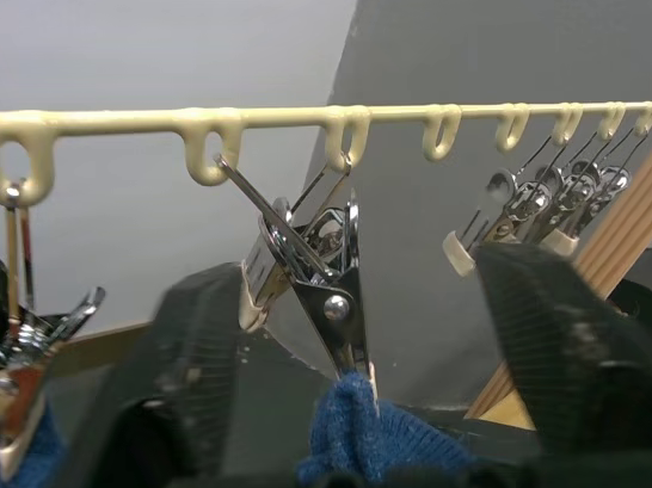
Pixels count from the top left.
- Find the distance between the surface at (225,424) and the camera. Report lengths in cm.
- The camera is 8.2 cm from the surface at (225,424).
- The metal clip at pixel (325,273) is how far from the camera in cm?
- Roughly 12.5 cm from the viewpoint.
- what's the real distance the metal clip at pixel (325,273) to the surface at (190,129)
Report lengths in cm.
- 5.1 cm or so.
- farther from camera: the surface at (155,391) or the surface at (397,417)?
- That would be the surface at (397,417).
